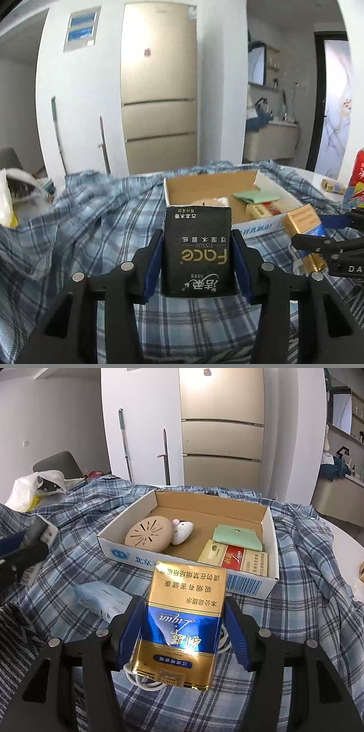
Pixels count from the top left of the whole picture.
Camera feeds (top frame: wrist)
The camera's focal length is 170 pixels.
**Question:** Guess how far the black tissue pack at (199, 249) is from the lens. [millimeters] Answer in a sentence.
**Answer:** The camera is separated from the black tissue pack at (199, 249) by 102 millimeters.

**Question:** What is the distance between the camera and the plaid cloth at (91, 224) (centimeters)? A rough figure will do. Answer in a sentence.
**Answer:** Along the camera's viewing axis, the plaid cloth at (91, 224) is 27 centimeters out.

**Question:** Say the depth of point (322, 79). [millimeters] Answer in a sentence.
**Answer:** The camera is separated from point (322, 79) by 1193 millimeters.

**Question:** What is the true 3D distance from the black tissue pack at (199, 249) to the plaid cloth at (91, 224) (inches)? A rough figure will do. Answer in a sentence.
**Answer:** The estimated distance from the plaid cloth at (91, 224) to the black tissue pack at (199, 249) is 10 inches.

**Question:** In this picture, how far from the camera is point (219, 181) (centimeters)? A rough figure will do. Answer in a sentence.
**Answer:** From the lens, point (219, 181) is about 41 centimeters away.

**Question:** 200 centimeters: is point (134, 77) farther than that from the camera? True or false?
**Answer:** False

